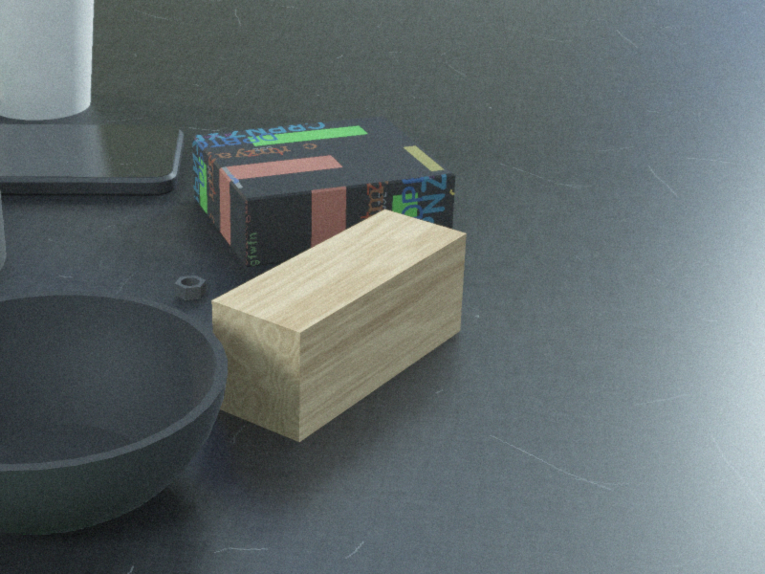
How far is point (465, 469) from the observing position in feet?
1.31

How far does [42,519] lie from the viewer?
341mm

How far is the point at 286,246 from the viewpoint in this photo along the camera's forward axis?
521 millimetres

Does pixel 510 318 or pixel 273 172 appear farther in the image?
pixel 273 172

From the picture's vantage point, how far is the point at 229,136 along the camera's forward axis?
0.57 meters

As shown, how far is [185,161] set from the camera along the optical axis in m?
0.62

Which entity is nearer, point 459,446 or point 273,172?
point 459,446

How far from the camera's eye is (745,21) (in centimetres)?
86.6

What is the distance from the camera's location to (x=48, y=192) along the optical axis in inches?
22.58

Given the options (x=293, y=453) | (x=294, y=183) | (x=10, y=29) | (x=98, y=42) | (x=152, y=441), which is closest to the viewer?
(x=152, y=441)

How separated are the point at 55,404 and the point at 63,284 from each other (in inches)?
3.89

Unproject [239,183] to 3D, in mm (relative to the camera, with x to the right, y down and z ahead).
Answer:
(-53, -39, 520)

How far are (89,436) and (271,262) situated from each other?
5.38 inches

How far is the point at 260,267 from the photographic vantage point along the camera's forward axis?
0.52 metres

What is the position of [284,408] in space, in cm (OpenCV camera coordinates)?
(-2.9, 3.6, 40.9)

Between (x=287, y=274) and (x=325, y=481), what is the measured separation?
7.1 cm

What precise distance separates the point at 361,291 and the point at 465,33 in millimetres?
430

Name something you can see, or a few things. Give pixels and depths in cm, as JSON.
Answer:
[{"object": "block", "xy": [338, 321], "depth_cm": 41.1}, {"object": "box", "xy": [314, 184], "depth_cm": 52.2}]
